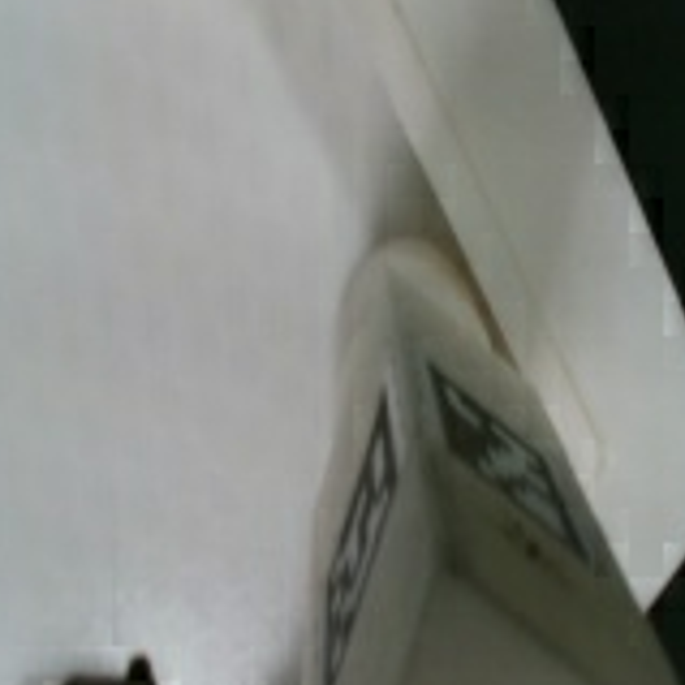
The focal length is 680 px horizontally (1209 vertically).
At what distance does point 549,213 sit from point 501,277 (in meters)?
0.011

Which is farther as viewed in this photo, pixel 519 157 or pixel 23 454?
pixel 23 454

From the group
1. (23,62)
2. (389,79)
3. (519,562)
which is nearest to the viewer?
(519,562)

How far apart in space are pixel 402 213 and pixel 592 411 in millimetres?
47

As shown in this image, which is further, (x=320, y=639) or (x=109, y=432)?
(x=109, y=432)

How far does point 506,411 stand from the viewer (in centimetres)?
10.4

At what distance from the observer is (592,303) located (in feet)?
0.406

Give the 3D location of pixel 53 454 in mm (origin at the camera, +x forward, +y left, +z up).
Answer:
(157, 64, -14)

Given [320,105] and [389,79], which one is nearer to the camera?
[389,79]

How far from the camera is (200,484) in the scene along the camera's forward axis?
15.8cm

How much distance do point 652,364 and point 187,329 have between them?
0.317 feet

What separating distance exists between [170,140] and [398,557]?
0.095 meters

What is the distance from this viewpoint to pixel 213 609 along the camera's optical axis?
16.3cm

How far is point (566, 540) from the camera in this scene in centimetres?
8.0

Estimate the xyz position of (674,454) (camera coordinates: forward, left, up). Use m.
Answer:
(0.128, -0.065, -0.012)

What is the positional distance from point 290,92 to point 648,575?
9.2cm

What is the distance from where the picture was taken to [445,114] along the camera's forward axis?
119mm

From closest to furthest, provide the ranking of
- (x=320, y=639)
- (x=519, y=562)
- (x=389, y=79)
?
(x=519, y=562)
(x=320, y=639)
(x=389, y=79)

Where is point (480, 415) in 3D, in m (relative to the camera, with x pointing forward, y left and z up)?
(0.094, -0.019, -0.006)

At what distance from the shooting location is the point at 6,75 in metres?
0.144

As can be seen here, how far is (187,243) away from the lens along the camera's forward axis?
149 millimetres

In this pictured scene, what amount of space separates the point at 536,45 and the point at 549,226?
0.018m

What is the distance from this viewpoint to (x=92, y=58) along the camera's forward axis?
0.143 m
